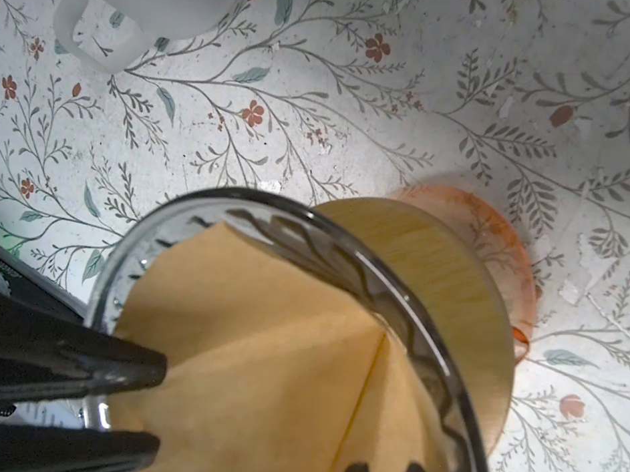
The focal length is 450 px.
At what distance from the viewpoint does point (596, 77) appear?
0.610 ft

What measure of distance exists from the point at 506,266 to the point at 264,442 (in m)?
0.137

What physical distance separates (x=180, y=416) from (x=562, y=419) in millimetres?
180

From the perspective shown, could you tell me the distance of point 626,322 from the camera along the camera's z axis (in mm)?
188

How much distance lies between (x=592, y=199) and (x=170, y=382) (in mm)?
186

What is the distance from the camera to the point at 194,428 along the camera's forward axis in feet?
0.434

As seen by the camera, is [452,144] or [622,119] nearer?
[622,119]

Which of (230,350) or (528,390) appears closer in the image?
(230,350)

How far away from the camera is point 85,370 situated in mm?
114

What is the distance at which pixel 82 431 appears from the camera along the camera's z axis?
101 mm

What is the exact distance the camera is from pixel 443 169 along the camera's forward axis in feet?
0.748

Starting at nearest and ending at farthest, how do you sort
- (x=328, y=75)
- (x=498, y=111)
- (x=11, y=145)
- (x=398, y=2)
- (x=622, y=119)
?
1. (x=622, y=119)
2. (x=498, y=111)
3. (x=398, y=2)
4. (x=328, y=75)
5. (x=11, y=145)

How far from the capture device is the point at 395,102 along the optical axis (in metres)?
0.239

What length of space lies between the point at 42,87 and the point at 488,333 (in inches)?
15.54

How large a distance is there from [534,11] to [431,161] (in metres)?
0.082

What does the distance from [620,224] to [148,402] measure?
0.648ft

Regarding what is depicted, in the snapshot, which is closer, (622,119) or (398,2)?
(622,119)

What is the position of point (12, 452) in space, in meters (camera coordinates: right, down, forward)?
(-0.054, 0.037, 0.093)

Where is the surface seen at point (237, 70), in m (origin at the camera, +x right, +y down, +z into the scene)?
(-0.045, -0.097, 0.291)

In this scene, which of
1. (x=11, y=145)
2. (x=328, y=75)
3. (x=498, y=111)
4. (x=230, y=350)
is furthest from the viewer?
(x=11, y=145)

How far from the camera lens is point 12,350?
0.338 feet

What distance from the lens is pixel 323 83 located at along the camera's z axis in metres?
0.260

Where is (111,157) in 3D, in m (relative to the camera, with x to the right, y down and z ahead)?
(-0.144, -0.054, 0.357)
